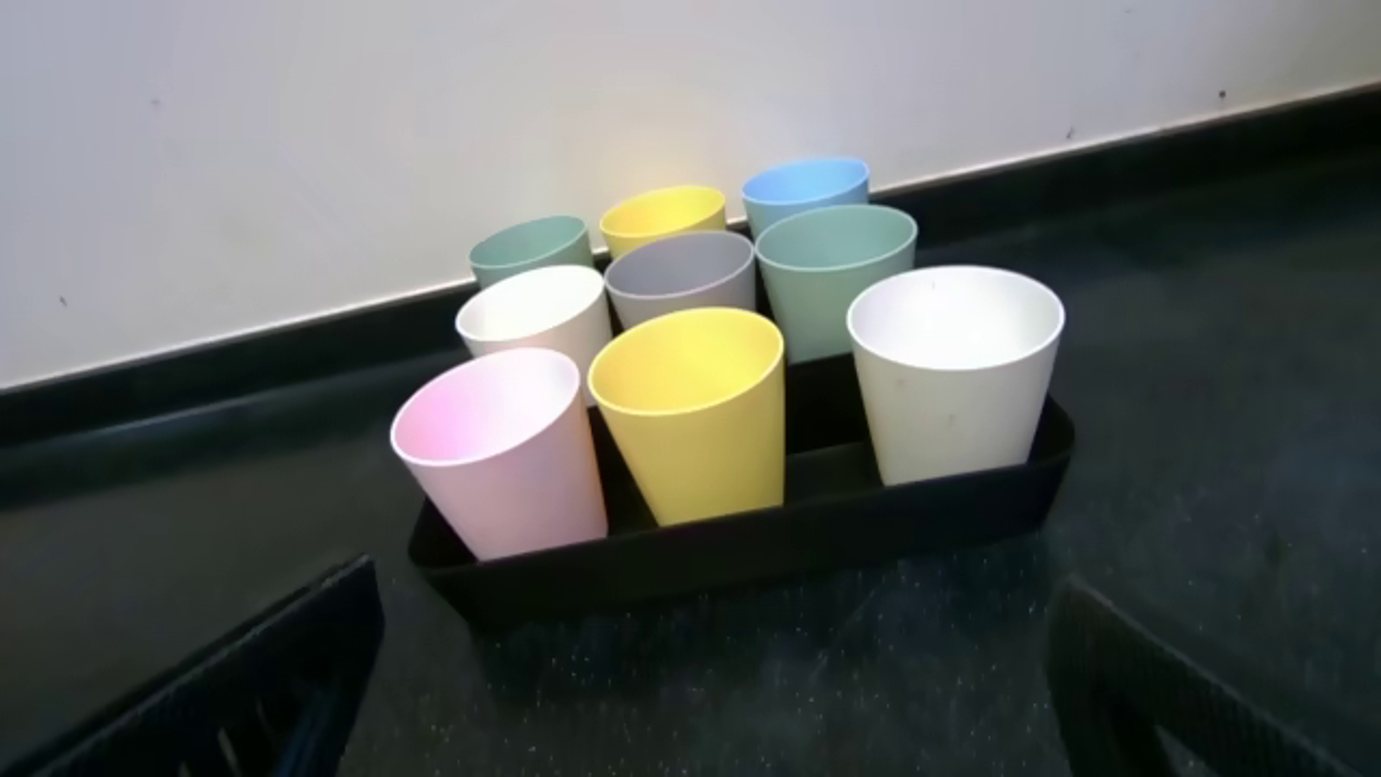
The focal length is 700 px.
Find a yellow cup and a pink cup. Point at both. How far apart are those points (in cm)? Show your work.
Yellow cup: pixel (687, 385), depth ≈ 31.2 cm
Pink cup: pixel (490, 424), depth ≈ 30.3 cm
Difference in the image plane ≈ 8.7 cm
Depth difference = 31.2 - 30.3 = 0.9 cm
Straight-line distance = √(difference in the image plane² + depth difference²) = √(8.7² + 0.9²) = 8.7 cm
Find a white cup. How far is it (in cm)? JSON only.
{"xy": [956, 326], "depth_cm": 30.1}
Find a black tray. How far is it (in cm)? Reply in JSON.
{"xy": [851, 521], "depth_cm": 26.7}
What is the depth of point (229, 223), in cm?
49.6
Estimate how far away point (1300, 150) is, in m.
0.49
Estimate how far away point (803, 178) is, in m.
0.45
